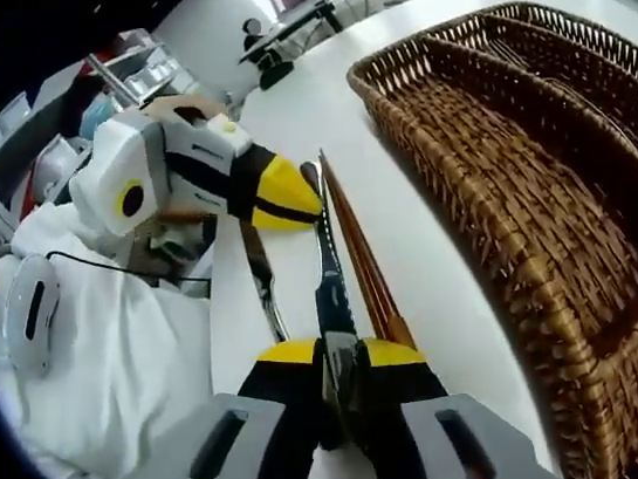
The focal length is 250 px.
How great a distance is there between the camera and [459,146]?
0.444ft

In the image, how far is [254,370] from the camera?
0.083m

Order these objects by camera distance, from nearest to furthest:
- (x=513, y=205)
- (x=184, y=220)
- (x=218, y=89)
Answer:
(x=513, y=205) → (x=184, y=220) → (x=218, y=89)

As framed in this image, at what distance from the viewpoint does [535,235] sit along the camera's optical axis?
0.282ft

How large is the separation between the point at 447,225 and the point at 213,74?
4.112m

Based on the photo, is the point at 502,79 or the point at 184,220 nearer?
the point at 502,79

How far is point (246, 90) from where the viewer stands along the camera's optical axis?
325.5 centimetres

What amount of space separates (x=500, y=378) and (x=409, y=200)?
0.377 ft

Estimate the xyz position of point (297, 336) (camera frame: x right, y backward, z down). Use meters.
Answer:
(-0.014, -0.148, 0.061)

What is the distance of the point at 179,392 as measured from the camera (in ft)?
0.730

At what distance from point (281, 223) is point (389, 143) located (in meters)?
0.104

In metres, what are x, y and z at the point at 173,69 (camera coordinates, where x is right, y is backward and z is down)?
(-2.117, -2.450, -2.360)

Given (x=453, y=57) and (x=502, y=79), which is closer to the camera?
(x=502, y=79)

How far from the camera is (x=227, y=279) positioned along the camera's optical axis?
0.221m

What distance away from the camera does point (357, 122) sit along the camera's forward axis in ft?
0.722

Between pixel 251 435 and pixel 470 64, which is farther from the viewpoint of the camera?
pixel 470 64

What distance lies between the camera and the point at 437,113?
0.524 feet

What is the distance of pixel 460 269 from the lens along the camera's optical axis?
0.359 ft

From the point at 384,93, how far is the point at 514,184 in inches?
5.89

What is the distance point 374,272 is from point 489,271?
65mm

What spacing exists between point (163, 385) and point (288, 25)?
817 millimetres

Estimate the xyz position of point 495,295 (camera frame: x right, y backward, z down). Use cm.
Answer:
(8.2, -9.3, 2.7)

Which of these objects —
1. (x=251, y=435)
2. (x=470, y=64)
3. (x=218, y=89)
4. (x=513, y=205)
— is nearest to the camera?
(x=251, y=435)
